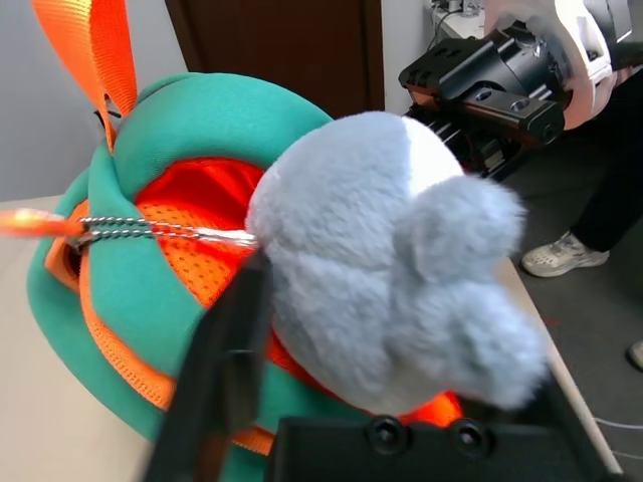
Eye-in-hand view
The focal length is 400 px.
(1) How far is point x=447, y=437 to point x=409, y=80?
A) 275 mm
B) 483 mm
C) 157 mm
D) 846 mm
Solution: C) 157 mm
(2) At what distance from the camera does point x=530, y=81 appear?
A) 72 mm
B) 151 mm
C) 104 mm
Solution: B) 151 mm
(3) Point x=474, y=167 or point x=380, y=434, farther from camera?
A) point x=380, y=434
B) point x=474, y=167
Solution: B) point x=474, y=167
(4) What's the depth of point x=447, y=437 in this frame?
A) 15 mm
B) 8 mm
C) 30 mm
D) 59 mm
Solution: D) 59 mm
